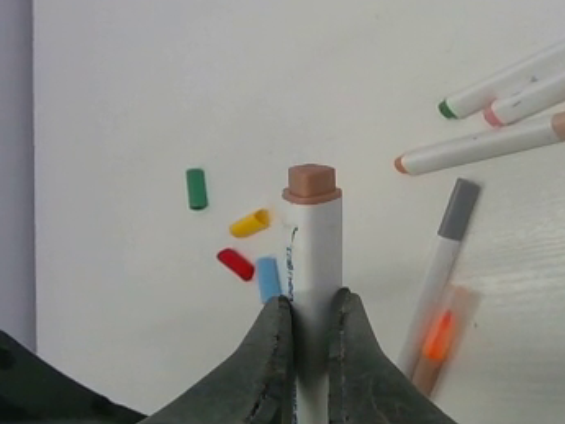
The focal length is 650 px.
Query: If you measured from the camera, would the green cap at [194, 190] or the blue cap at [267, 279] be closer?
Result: The blue cap.
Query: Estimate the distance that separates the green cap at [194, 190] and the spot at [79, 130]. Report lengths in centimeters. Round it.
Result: 23cm.
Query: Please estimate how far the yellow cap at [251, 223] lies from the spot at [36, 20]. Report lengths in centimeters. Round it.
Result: 48cm.
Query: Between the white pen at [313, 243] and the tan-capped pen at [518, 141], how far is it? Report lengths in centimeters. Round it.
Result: 20cm.
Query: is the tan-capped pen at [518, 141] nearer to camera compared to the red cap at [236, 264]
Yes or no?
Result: Yes.
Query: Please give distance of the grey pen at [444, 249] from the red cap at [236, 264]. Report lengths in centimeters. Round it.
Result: 17cm.
